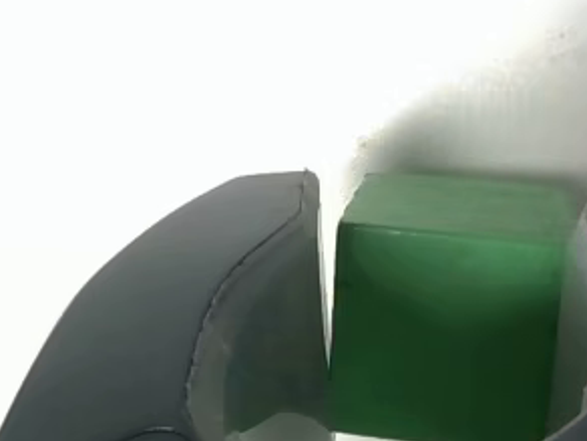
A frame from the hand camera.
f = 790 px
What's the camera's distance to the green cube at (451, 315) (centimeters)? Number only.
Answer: 12.0
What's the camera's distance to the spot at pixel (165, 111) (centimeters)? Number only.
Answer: 19.3
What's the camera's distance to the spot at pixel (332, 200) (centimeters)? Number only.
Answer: 19.0
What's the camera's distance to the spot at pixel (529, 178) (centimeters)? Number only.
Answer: 17.7
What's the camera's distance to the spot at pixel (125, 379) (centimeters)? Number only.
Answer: 8.2
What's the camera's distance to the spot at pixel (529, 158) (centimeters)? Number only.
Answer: 17.7
